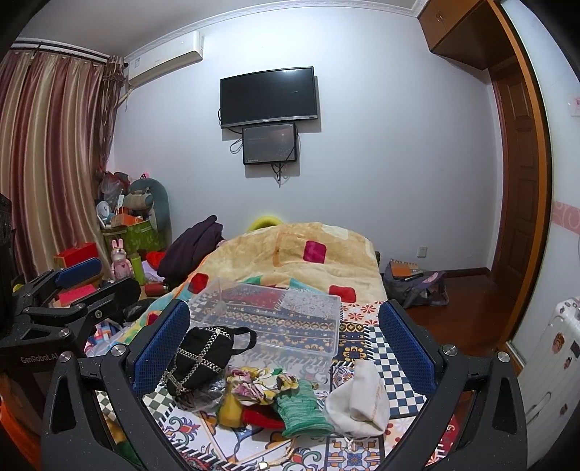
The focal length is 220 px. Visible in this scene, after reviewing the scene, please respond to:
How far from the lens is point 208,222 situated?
3.857ft

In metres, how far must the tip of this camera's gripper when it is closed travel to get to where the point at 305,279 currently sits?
0.605

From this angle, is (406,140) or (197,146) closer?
(406,140)

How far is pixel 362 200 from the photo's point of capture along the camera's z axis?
1593mm

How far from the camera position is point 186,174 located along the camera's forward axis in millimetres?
1729

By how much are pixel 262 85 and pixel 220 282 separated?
1529 mm

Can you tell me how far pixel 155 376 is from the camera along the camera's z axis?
6.7cm

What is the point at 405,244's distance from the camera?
163.3 cm

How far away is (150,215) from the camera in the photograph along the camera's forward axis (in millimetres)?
1682

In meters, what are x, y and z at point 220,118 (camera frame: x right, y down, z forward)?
(-0.499, -0.961, 1.534)

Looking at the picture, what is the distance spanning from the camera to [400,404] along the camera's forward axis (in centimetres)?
22.6

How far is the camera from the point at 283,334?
40.0 cm

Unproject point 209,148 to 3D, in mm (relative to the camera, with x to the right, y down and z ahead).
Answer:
(-599, -748, 1637)

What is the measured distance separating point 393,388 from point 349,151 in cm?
155.1

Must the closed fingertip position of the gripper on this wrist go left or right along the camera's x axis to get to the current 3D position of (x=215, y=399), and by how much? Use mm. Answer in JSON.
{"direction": "left", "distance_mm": 83}

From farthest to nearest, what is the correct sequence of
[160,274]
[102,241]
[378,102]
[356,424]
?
[102,241], [378,102], [160,274], [356,424]

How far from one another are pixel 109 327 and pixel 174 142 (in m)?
1.605

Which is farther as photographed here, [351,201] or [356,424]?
[351,201]

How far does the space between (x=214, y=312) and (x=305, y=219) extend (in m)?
1.343

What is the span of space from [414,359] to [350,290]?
64.9cm

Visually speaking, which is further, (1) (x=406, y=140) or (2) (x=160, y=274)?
(1) (x=406, y=140)

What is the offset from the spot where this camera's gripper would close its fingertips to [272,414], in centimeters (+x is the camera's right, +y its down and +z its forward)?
(-1.5, 17.2, 8.0)

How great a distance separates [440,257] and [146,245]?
249.6 cm

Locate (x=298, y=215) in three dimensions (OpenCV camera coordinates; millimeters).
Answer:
(117, -194, 1701)

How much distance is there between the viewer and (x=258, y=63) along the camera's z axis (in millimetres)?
1377

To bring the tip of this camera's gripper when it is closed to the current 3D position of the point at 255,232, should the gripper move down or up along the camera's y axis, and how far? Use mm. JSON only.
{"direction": "up", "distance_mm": 71}

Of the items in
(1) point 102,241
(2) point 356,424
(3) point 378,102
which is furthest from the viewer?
(1) point 102,241
